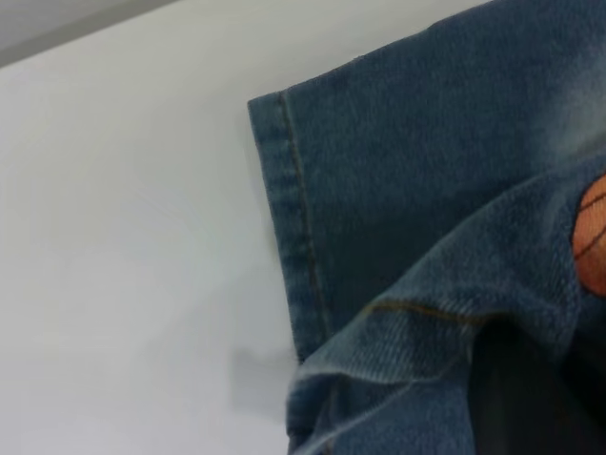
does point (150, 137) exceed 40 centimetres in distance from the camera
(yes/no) No.
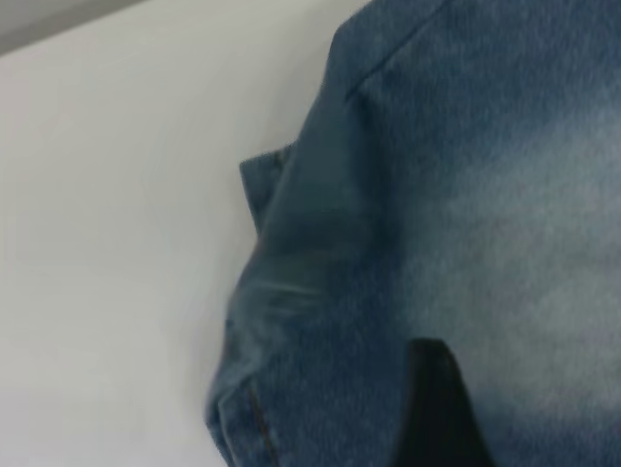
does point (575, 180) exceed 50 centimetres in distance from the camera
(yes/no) No.
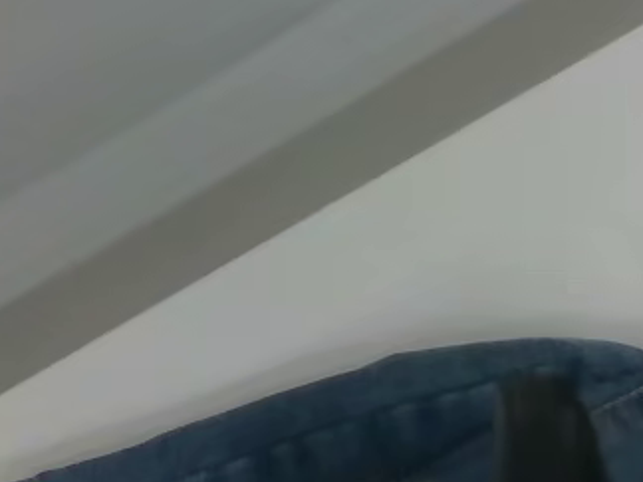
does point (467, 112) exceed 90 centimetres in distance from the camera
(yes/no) No.
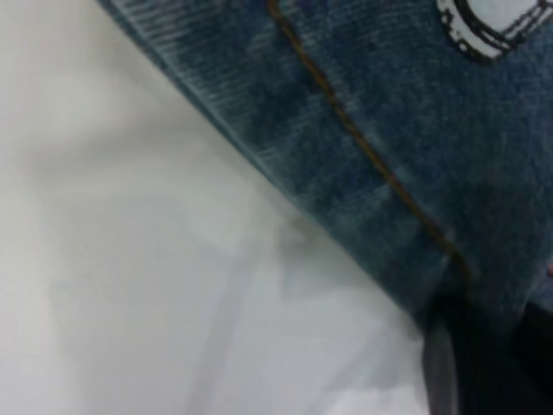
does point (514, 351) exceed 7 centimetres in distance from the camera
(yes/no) Yes.
